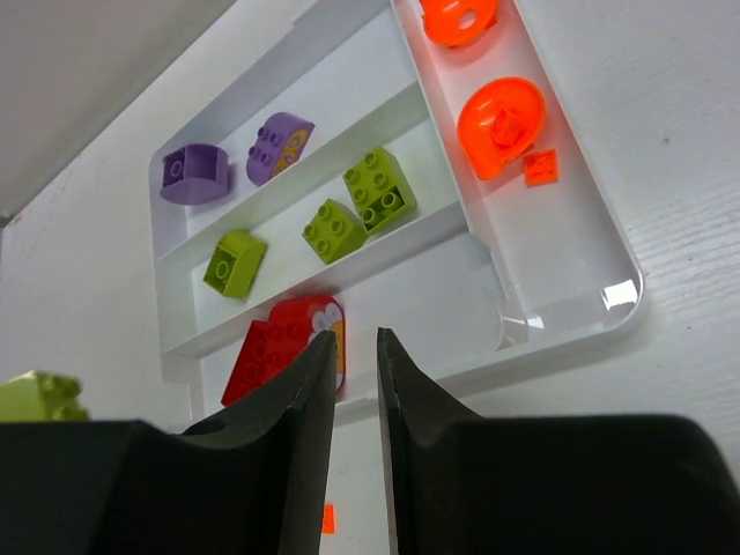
### Cutting the print down the middle and keeping only the left piece, would you still have most of the small purple plastic brick located at (197, 170)? Answer in JSON.
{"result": "yes"}

### Is a leftward sweep from the image centre the one that risks meeting the small purple plastic brick located at (197, 170)? Answer in JSON.
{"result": "yes"}

### Which way, right or left, should a helper shove the small lime green brick located at (232, 268), as seen by the camera, so the gap between it and the gripper grows? Answer in JSON.
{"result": "left"}

